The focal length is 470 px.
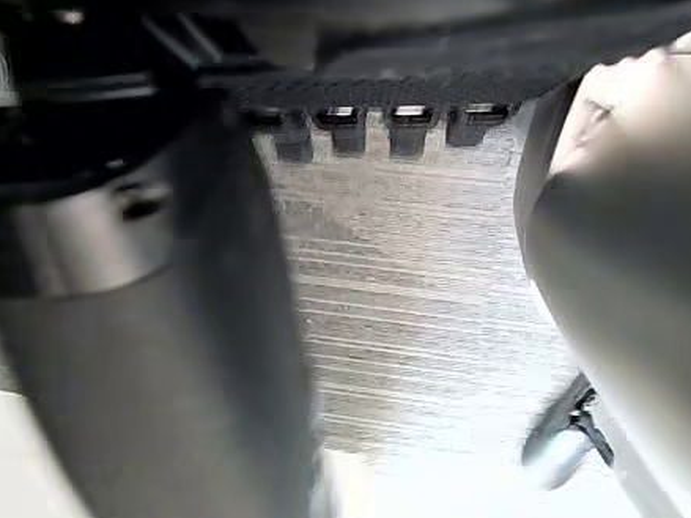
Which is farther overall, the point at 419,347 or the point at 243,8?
the point at 419,347

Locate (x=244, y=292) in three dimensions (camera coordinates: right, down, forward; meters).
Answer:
(-0.014, 0.005, 0.069)

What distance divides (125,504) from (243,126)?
62 mm

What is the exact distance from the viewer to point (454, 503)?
2.256ft

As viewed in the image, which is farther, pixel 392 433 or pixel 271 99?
pixel 392 433

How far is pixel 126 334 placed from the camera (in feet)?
0.272

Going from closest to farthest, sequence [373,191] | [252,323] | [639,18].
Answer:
[639,18] → [252,323] → [373,191]

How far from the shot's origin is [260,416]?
0.257 ft

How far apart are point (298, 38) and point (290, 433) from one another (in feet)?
0.216

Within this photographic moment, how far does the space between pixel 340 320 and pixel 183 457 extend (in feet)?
1.934

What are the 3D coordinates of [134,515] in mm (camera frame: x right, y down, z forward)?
(-34, 41, 81)

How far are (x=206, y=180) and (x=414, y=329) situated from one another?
23.96 inches

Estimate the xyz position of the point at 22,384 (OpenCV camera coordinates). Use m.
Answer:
(-0.043, 0.017, 0.068)

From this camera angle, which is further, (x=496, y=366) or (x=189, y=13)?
(x=496, y=366)

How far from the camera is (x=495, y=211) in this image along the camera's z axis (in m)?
0.595

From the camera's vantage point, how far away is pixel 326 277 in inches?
25.80

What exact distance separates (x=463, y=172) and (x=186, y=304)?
1.862ft

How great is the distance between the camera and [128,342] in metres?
0.086

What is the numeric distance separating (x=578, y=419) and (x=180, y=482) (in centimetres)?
67.0

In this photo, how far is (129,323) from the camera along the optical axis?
72 millimetres

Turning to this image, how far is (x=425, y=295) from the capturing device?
2.085 ft

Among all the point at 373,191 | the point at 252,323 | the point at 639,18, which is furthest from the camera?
the point at 373,191

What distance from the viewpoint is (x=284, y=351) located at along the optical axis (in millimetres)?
81
